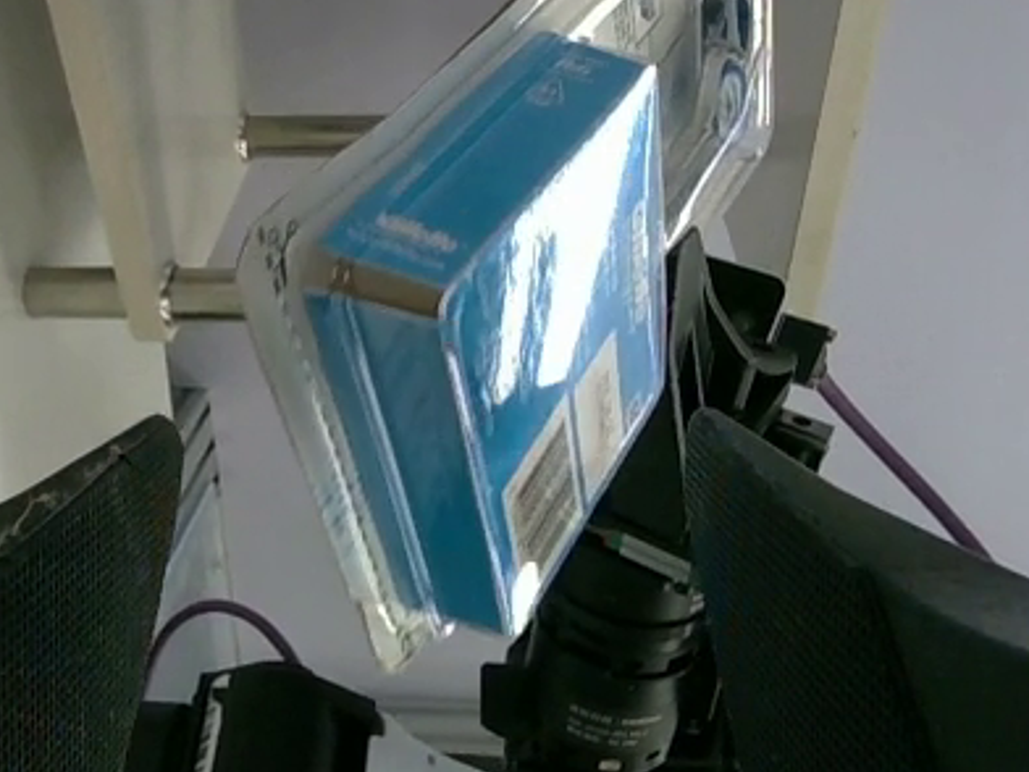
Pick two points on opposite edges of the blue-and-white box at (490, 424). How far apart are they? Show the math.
Physical size ~ 8.9 cm
Endpoints: (477, 90), (499, 630)
Size in the image = sqrt((499 - 477)**2 + (630 - 90)**2) = 540 px
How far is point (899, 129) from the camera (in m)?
0.65
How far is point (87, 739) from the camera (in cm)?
10.8
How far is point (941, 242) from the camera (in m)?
0.68
